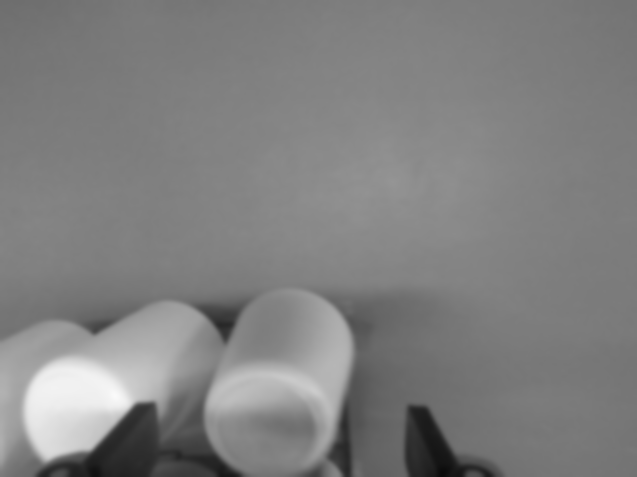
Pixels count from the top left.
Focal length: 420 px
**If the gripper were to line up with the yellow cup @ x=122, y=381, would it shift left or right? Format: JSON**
{"result": "left"}

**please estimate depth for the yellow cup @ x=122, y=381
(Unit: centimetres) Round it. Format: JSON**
{"result_cm": 18}

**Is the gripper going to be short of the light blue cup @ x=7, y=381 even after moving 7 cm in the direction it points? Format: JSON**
{"result": false}

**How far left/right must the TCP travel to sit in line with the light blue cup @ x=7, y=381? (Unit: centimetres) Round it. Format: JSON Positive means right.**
{"right_cm": -14}

